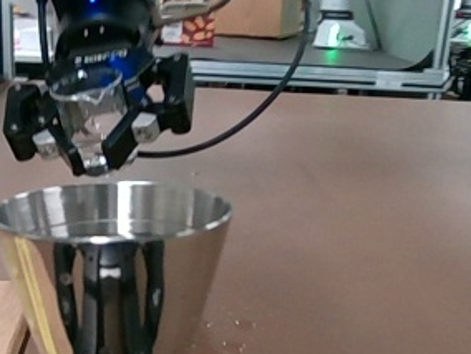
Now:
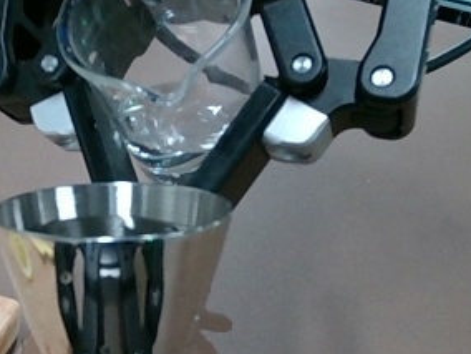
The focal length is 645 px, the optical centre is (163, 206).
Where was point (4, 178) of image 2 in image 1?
out of view
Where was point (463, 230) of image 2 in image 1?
[315, 210]
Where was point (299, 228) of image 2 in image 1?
hidden
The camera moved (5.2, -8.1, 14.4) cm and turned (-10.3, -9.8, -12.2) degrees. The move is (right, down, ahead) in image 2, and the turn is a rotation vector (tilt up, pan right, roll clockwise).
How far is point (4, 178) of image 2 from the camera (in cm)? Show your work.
Match in image 1: out of view, so can't triangulate
Depth ≈ 41.7 cm
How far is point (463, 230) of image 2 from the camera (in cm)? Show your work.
Match in image 1: (315, 210)
Lens distortion: small
Corrected for the turn = (315, 210) rotated by (10.3, 9.8, 12.2) degrees = (448, 137)
Disparity in y = 137 - 230 = -93 px
Pixels from centre = 137 - 206 = -69 px
Depth = (focal length · move down - pixels from centre · move ahead) / disparity = (645 · (-8.1) - (-69) · 14.4) / (-93) = (-5224.5 - (-993.6)) / (-93) = -4230.9 / (-93) = 45.5 cm
